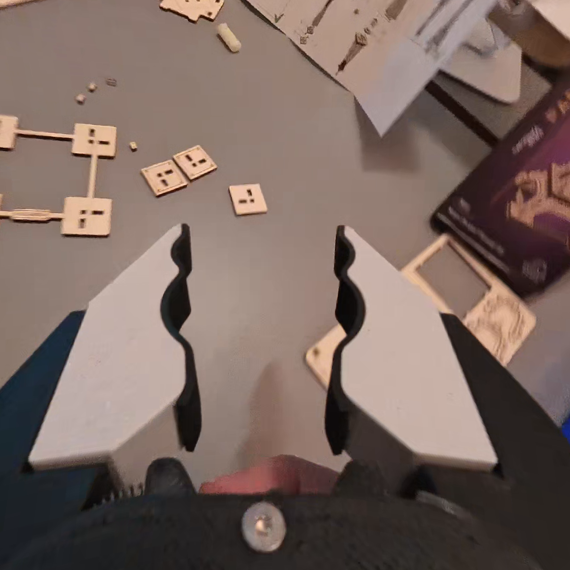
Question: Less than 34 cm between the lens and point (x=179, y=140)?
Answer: yes

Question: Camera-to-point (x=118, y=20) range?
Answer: roughly 28.8 cm

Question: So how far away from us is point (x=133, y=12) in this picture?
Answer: roughly 29.5 cm

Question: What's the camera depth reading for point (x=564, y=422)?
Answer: roughly 27.2 cm

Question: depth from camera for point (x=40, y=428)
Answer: roughly 6.5 cm

